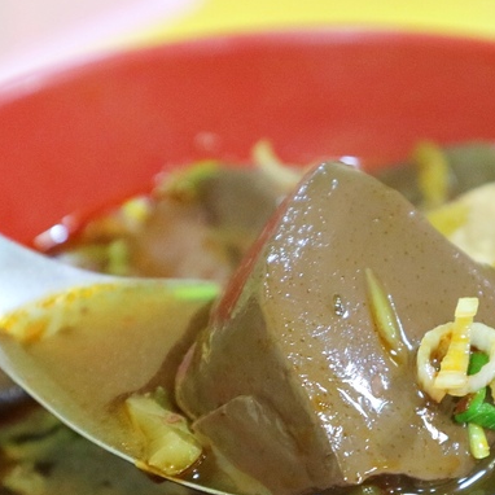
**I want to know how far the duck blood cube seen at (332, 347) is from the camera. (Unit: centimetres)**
21.1 centimetres

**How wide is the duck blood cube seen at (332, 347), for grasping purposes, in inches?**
1.7 inches

